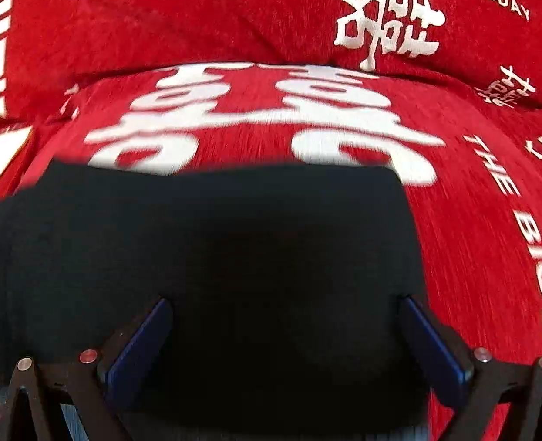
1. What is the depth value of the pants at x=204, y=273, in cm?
12.7 cm
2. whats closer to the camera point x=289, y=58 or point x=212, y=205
point x=212, y=205
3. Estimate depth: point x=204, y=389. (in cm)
9.8 cm
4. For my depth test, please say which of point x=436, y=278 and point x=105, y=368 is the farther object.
point x=436, y=278
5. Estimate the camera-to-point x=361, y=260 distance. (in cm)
12.7 cm
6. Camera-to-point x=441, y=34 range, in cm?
29.1 cm
